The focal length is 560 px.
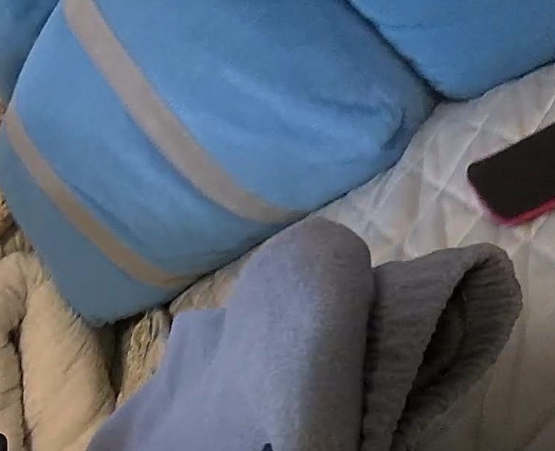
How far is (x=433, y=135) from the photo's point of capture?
382 mm

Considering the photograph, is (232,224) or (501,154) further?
(232,224)

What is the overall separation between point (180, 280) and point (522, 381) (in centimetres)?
50.4

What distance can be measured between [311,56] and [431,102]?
0.094 metres

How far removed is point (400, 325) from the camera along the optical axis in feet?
0.403

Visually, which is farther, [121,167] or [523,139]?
[121,167]

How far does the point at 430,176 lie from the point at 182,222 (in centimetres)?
28.9

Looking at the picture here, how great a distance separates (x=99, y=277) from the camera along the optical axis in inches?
27.74

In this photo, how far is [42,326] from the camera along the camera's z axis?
0.731 m

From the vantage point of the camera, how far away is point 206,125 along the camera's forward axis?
47.6 cm

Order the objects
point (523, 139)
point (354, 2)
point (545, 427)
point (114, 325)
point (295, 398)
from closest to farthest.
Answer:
point (295, 398), point (545, 427), point (523, 139), point (354, 2), point (114, 325)

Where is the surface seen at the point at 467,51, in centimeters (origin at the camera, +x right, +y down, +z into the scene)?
(11.7, -11.5, 33.3)

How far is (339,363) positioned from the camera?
117 millimetres

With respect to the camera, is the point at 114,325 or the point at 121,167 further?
the point at 114,325

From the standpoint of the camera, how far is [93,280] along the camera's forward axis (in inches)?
27.97

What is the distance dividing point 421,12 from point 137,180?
33.7 cm

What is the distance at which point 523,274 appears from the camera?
0.858 ft

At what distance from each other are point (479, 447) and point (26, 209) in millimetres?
662

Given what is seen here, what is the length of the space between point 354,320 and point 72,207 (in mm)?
584

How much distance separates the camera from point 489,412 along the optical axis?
23.7cm

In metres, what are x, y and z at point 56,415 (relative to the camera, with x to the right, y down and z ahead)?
(-0.310, 0.248, 0.697)

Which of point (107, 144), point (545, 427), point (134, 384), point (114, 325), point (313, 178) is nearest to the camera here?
point (545, 427)

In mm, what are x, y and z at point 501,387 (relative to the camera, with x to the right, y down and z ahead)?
(105, 74, 239)
